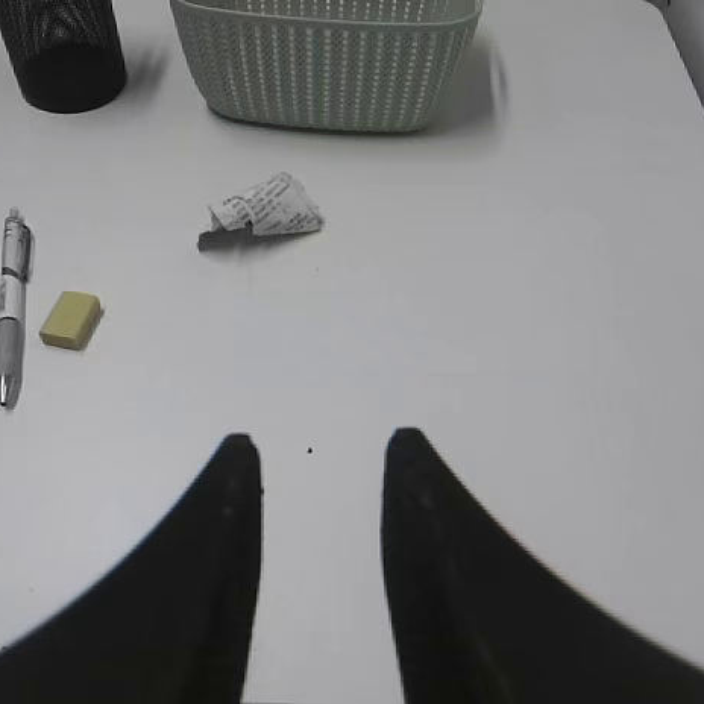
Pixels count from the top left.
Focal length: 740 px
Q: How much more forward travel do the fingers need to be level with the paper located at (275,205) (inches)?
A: I'd say 13 inches.
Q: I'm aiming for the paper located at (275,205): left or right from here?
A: Going by the photo, left.
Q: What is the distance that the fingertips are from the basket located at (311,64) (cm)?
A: Estimated at 39 centimetres.
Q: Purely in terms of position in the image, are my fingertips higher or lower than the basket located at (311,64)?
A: In the image, the fingertips appear lower than the basket located at (311,64).
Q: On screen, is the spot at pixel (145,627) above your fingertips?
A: No.
